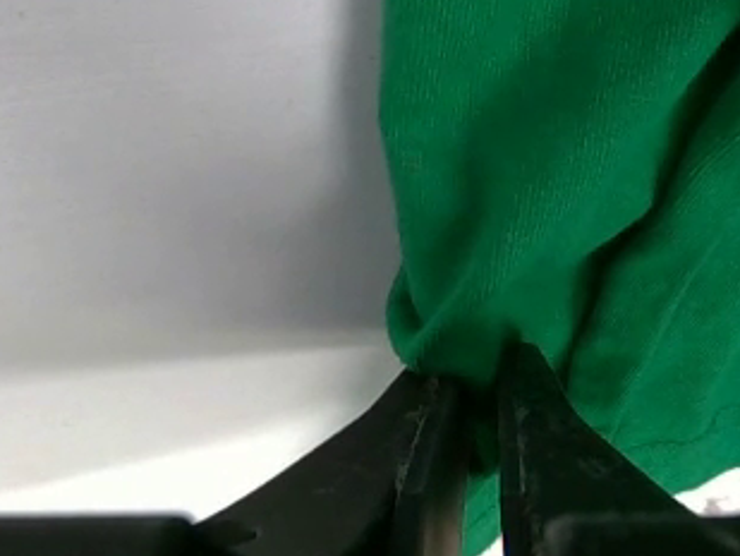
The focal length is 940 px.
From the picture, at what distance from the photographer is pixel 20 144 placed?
0.355 feet

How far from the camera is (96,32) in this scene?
0.098m

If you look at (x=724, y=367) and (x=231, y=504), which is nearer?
(x=231, y=504)

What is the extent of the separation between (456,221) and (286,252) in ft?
0.088

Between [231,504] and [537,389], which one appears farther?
[537,389]

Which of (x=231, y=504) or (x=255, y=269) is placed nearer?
(x=231, y=504)

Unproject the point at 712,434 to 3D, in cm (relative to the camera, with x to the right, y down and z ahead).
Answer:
(6.2, 2.9, 16.3)

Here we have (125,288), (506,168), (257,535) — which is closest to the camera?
(257,535)

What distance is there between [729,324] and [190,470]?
0.097 meters

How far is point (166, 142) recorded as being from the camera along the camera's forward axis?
11.1 centimetres

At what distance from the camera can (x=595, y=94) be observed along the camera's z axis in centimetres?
10.3

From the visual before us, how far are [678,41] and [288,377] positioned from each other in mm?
85

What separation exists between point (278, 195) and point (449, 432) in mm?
37

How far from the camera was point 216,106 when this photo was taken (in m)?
0.108

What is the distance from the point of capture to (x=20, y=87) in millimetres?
102

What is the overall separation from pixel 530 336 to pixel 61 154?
0.065 meters

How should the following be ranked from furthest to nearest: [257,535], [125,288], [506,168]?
[125,288], [506,168], [257,535]

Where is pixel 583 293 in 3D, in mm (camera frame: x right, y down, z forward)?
(30, 2, 130)

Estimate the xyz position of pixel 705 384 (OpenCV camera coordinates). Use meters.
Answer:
(0.055, 0.018, 0.147)

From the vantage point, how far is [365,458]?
97mm

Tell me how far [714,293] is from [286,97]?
2.71 inches

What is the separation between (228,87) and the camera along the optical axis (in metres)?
0.106

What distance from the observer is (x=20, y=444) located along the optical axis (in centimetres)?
15.6
